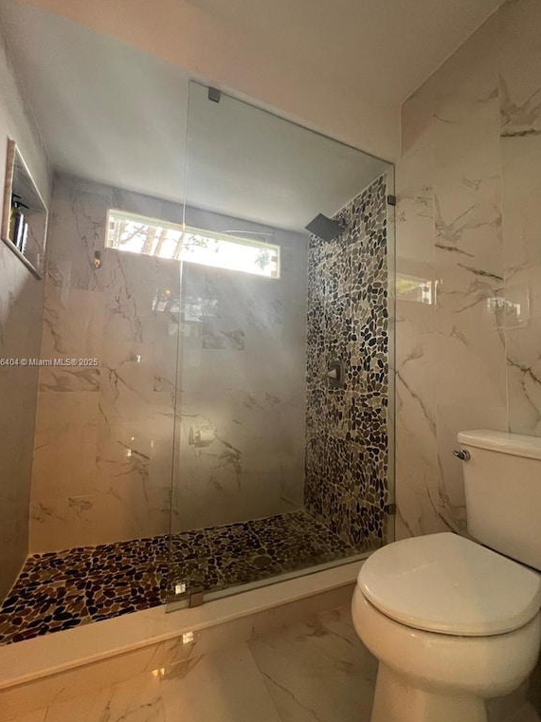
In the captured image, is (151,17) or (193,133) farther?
(193,133)

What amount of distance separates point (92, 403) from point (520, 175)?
219 centimetres

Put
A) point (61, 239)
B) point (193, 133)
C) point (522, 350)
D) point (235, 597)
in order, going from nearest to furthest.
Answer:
point (522, 350) < point (235, 597) < point (193, 133) < point (61, 239)

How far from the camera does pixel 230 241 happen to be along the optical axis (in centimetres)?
191

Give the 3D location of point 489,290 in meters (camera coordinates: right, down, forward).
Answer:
(0.80, -0.25, 1.16)

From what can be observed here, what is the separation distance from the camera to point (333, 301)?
2.00 m

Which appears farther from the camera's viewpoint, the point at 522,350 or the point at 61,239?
the point at 61,239

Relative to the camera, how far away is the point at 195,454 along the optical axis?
1894 mm

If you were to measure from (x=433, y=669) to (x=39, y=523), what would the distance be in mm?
1905

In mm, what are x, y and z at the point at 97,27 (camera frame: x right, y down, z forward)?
(-569, -1096, 1093)

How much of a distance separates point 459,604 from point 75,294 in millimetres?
2093

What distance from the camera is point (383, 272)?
168cm

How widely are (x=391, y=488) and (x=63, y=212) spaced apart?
7.49ft

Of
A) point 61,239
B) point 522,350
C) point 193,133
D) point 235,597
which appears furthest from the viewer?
point 61,239

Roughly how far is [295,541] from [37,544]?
4.44 ft

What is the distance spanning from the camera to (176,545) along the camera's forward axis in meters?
1.65

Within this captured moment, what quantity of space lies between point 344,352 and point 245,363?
24.0 inches

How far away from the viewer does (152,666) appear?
105 cm

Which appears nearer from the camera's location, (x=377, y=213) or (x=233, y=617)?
(x=233, y=617)

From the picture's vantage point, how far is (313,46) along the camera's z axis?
1.31 m

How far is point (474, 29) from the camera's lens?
49.2 inches

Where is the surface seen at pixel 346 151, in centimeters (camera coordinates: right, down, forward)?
(38, -105, 163)

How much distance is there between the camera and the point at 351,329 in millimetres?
1878
